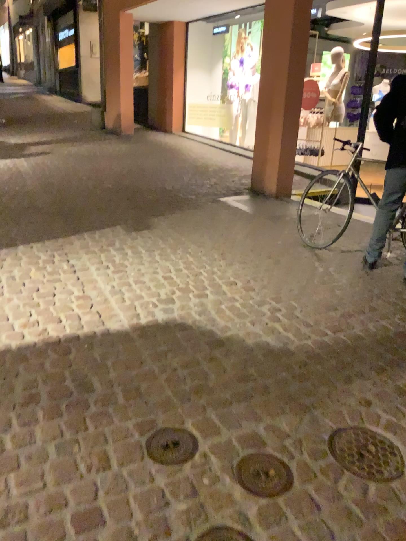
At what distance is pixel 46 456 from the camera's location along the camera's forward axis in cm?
163

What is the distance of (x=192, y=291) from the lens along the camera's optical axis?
3008 mm

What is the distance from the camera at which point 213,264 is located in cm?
348

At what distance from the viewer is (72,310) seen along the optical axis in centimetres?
266

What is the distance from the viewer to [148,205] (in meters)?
4.90

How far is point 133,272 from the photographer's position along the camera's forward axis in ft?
10.6

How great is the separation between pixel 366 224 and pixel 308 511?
2819mm

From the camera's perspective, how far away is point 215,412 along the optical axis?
6.30ft

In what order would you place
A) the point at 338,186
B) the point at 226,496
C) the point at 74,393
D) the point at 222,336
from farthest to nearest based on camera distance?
the point at 338,186 > the point at 222,336 > the point at 74,393 > the point at 226,496

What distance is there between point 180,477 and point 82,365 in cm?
81

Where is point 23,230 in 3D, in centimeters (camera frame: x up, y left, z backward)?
(30, 155, -389)

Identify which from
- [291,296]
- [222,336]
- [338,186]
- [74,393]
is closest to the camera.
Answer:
[74,393]

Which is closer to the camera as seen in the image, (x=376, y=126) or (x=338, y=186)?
(x=376, y=126)

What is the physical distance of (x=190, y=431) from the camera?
5.93ft

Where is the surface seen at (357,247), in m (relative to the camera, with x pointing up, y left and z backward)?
(0.15, -1.31, -3.81)

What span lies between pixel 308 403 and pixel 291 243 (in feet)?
7.11

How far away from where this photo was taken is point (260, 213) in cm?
489

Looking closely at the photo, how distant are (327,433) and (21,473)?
1.18m

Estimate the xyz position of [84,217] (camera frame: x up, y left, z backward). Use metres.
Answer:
(0.45, 1.13, -4.32)

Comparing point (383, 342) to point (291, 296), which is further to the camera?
point (291, 296)

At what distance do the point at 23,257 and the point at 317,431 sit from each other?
244 centimetres

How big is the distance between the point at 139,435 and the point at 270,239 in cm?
264
